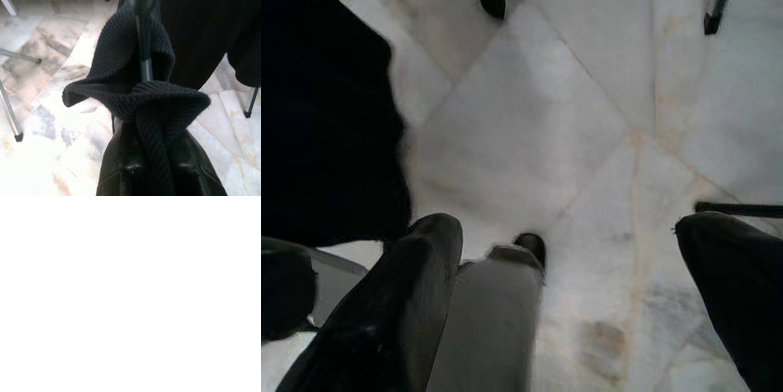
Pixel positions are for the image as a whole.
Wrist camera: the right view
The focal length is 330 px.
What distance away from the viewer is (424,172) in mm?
637

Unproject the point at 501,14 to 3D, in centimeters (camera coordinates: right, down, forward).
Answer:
(-4.1, -33.1, 61.3)

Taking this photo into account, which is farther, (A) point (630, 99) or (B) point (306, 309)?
(A) point (630, 99)

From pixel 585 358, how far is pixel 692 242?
24.26 inches

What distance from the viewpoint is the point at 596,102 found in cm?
60.6

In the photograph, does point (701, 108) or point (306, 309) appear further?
point (701, 108)

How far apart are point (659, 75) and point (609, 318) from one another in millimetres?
457

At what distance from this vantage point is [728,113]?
59.3 centimetres

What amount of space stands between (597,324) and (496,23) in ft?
1.954

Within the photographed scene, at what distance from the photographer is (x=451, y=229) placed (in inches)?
3.79

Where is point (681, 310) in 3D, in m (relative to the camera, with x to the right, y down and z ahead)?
(0.295, 0.221, 0.609)

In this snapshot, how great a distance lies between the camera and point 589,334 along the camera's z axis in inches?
24.47

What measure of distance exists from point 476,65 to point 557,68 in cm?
15.2

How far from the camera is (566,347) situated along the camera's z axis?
2.059 feet

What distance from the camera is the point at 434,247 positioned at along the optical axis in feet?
0.250

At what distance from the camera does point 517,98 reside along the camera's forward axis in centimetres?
61.7

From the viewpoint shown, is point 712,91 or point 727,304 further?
point 712,91
